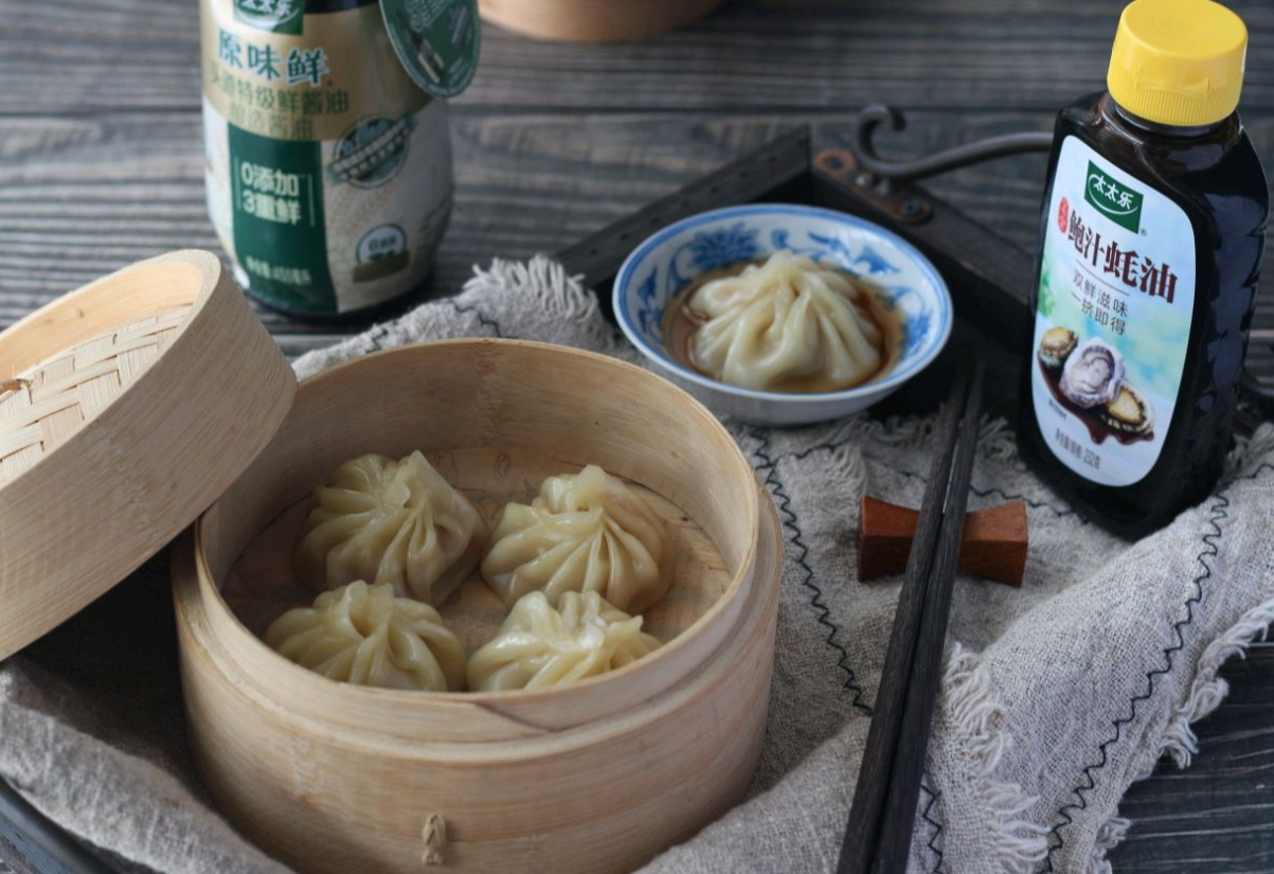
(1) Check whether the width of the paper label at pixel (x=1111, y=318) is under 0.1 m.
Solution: yes
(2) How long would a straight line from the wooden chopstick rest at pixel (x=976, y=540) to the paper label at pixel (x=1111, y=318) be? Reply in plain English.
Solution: Looks like 0.072 m.
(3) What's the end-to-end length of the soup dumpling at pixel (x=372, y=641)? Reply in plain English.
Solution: It measures roughly 0.049 m.
